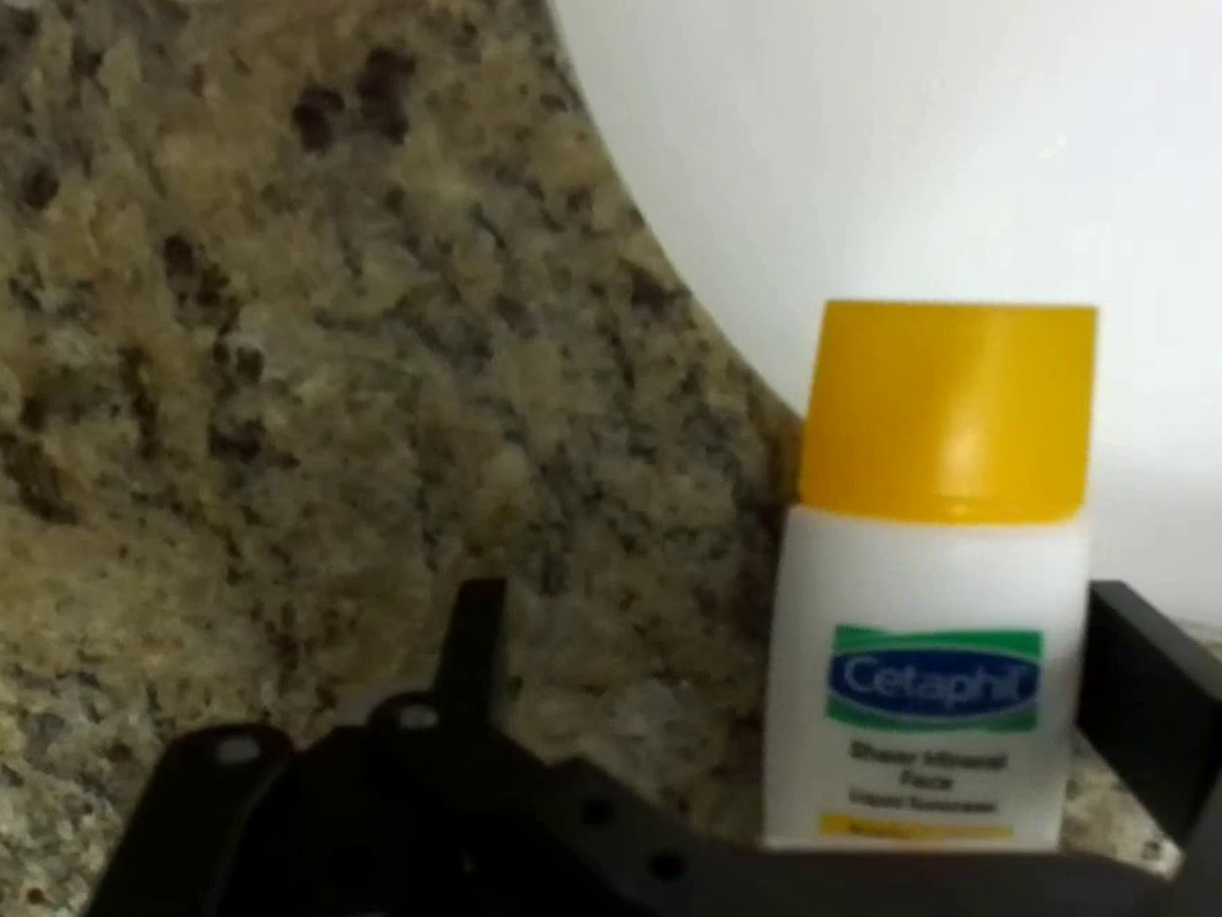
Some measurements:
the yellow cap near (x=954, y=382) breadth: 36 millimetres
